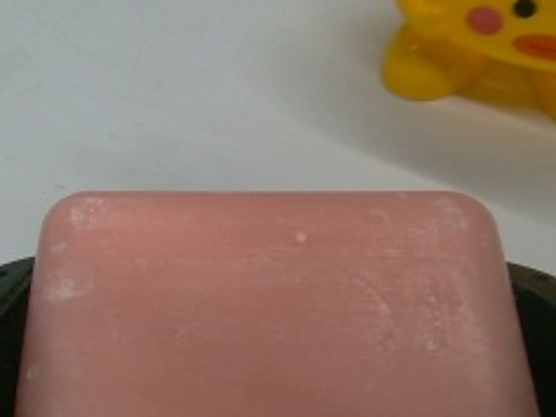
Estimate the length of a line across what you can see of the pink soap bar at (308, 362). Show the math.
Physical size ≈ 7.2 cm
Edge pixels: (22, 362), (524, 362)
Apparent size = 524 − 22 = 502 px
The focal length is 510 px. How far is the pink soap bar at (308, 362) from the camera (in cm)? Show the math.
Distance from the camera = focal length × physical size / apparent size = 510 × 7.2 / 502 = 7.3 cm
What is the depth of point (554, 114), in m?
0.171
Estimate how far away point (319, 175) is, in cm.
17.0
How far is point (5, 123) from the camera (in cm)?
19.2
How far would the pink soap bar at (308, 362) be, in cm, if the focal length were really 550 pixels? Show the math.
Distance from the camera = focal length × physical size / apparent size = 550 × 7.2 / 502 = 7.9 cm
